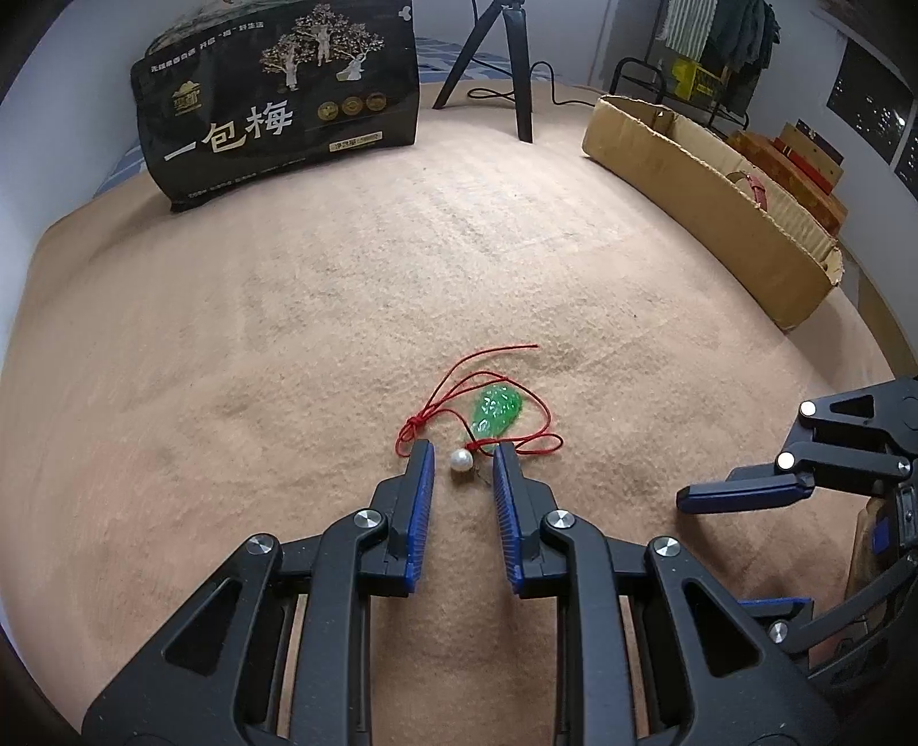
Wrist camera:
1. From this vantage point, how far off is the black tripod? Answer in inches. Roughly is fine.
11
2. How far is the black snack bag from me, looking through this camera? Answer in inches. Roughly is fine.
7
